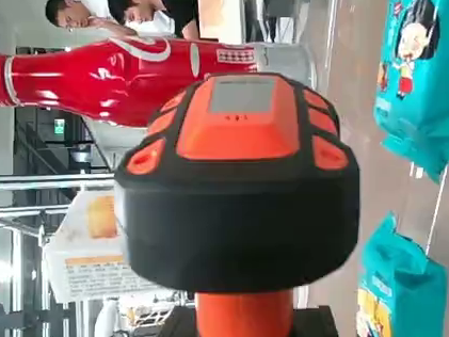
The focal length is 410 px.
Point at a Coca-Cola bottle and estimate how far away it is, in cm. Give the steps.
Position in the image: (118, 80)
Edge pixels: (139, 37), (139, 126)
Span in the image = 126 - 37 = 89 px
Physical span ~ 4.9 cm
Depth = focal length * physical span / span in the image = 410 * 4.9 / 89 = 22.6 cm
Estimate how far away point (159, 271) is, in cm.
8.4
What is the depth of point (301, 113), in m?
0.11
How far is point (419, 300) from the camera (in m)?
0.21
